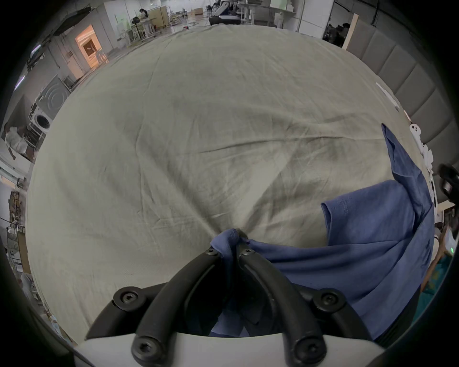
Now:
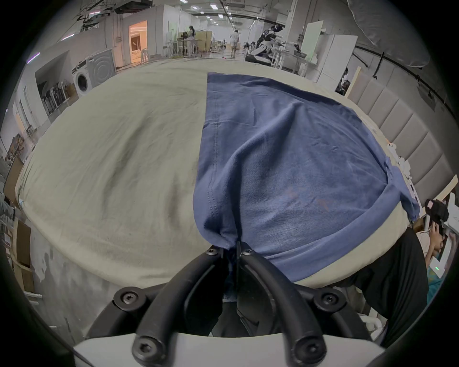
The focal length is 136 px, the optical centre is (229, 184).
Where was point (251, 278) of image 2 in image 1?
on the gripper
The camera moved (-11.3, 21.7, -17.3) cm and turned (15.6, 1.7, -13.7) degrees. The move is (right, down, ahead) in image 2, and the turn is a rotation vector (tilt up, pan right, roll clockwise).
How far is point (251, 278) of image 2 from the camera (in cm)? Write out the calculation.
Match in image 1: it moves with the camera, so can't triangulate
Estimated depth ≈ 7.8 cm
